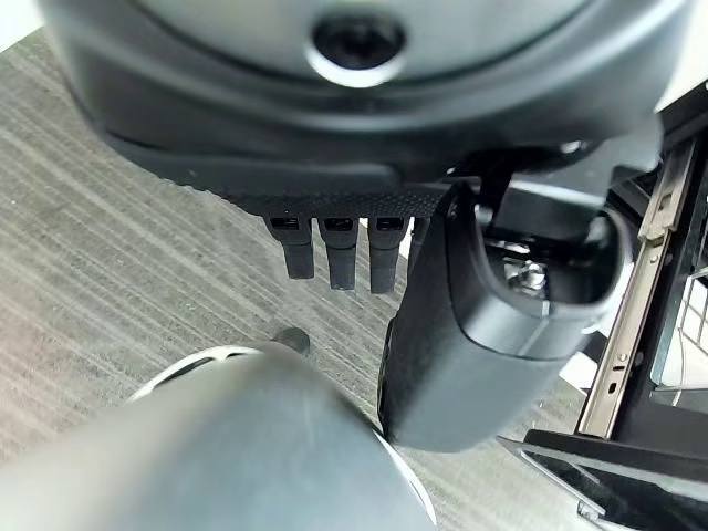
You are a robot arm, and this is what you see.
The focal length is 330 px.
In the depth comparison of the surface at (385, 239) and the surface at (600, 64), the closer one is the surface at (600, 64).
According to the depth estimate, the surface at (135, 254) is 55 centimetres from the camera.
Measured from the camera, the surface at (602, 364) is 28 centimetres away.
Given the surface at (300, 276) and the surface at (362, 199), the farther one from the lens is the surface at (300, 276).
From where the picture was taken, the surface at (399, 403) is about 8 centimetres away.
